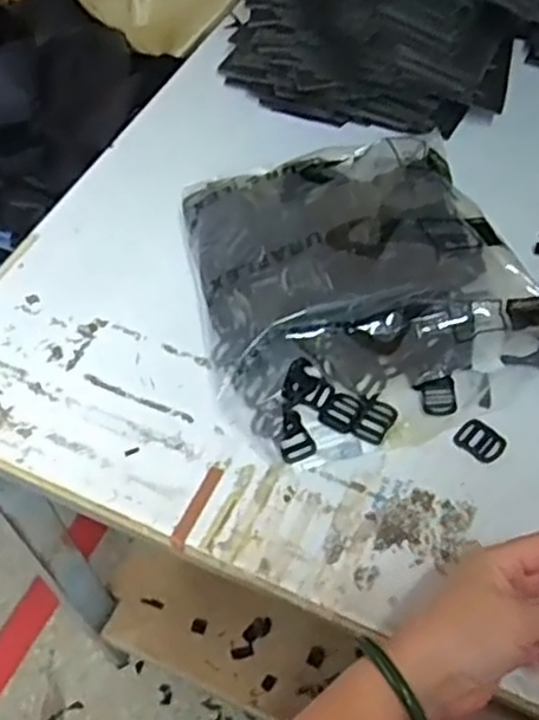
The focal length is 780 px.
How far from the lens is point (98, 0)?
1204 mm

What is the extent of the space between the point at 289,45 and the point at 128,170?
0.196m

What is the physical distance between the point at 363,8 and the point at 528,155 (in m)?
0.370

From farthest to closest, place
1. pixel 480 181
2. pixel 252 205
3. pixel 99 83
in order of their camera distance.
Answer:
pixel 480 181 > pixel 99 83 > pixel 252 205

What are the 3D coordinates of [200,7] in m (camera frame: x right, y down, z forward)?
(-0.096, -0.490, 1.094)

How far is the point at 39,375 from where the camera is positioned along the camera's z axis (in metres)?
0.632

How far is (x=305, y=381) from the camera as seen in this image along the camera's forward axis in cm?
61.0

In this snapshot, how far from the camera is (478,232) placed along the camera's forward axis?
64.3 centimetres

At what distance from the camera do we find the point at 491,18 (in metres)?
0.685

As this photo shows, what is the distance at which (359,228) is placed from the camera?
63.3 centimetres

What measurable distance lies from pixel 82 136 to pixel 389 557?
24.58 inches

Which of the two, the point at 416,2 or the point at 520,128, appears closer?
the point at 416,2

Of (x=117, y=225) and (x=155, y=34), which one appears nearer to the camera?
(x=117, y=225)

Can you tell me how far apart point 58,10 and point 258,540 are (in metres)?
0.870

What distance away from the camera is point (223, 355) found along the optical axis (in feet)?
2.041

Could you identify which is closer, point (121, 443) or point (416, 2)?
point (121, 443)

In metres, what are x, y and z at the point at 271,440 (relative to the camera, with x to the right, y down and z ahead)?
(0.001, 0.060, 0.583)

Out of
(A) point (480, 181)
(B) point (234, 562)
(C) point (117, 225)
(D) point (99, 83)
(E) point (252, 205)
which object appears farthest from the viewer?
(A) point (480, 181)

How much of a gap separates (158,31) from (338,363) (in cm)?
75.3

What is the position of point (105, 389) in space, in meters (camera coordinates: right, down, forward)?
(-0.129, 0.023, 0.623)

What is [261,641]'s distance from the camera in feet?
3.389

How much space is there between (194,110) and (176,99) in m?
0.021

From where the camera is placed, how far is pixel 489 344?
2.038ft
